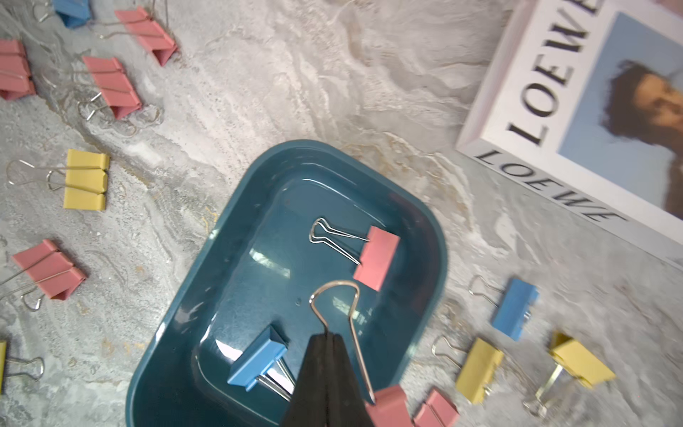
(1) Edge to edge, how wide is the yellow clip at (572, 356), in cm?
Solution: 2.8 cm
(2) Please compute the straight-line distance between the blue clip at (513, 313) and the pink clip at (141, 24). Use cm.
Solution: 44.9 cm
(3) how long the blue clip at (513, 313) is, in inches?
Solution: 2.0 in
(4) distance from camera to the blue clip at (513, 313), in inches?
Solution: 9.1 in
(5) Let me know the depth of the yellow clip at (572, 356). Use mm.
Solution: 229 mm
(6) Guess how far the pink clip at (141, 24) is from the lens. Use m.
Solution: 0.233 m
